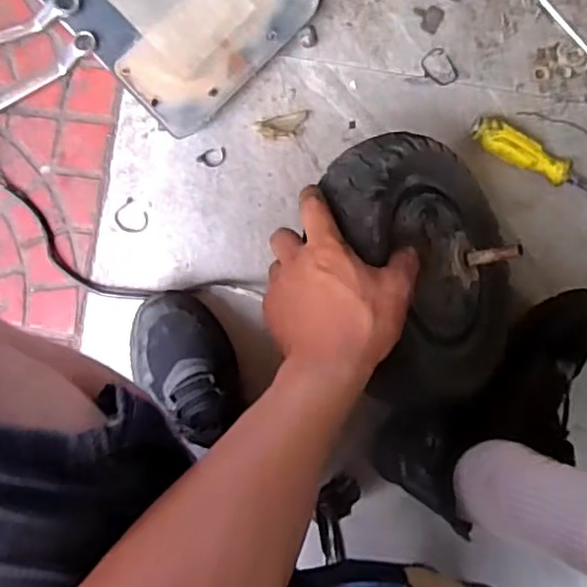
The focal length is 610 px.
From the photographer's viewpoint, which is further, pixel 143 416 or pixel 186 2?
pixel 186 2

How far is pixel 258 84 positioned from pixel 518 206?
330 mm

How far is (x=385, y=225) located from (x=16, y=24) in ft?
1.70

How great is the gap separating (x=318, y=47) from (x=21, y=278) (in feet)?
1.43

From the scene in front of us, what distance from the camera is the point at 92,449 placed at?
29.8 centimetres

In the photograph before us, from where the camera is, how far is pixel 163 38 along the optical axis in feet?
2.18

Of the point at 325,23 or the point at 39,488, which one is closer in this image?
the point at 39,488

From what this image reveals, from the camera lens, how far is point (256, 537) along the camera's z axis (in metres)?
0.32

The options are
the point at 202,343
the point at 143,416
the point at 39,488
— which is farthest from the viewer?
the point at 202,343

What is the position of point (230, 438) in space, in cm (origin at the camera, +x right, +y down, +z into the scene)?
(-3.7, 8.4, 36.7)

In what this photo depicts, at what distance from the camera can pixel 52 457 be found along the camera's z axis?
281mm

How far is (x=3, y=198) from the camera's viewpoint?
70.0 centimetres

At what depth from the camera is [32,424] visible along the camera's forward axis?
27.6 cm

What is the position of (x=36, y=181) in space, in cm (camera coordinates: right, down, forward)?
(-29.6, -13.0, 69.3)

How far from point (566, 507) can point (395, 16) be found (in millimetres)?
540

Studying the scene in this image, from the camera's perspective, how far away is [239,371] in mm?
688

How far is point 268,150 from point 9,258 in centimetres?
32.5

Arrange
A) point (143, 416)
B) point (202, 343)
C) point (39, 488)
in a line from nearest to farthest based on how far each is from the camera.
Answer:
point (39, 488)
point (143, 416)
point (202, 343)

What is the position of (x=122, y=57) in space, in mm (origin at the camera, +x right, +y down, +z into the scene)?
(-192, -266, 669)

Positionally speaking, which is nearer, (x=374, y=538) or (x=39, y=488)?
(x=39, y=488)

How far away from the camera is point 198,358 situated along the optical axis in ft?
2.10

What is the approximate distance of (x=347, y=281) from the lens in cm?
44.5

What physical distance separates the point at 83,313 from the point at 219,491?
1.395 feet
